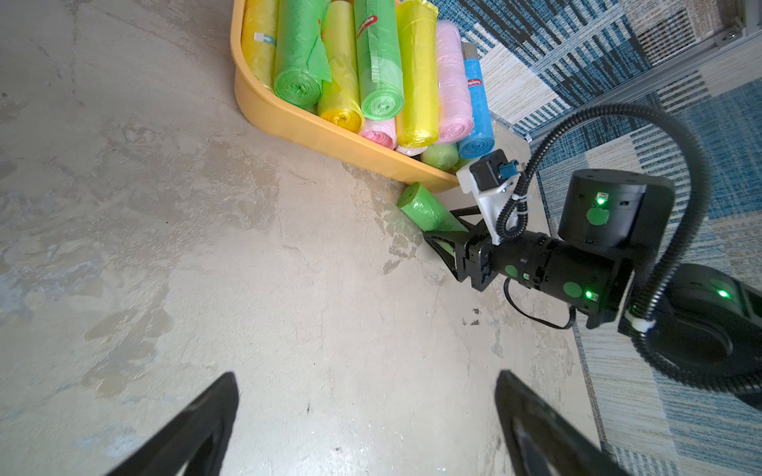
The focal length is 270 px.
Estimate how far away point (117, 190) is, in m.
0.207
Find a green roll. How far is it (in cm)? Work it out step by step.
Pixel: (303, 68)
Opposite edges: (276, 53), (326, 53)
Apparent size = 326 - 276 = 50 px
Actual size ≈ 4.5 cm
Depth = focal length × actual size / apparent size = 270 × 4.5 / 50 = 24.3 cm
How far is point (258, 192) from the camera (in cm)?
26.9
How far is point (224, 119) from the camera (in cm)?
26.8
